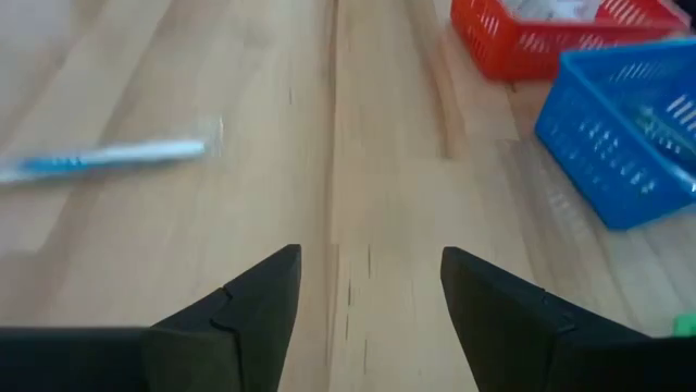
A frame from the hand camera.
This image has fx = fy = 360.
Query: Hey, is the toothbrush near x=109, y=158 within 40 centimeters of your fingertips right now?
1: Yes
2: No
Result: 1
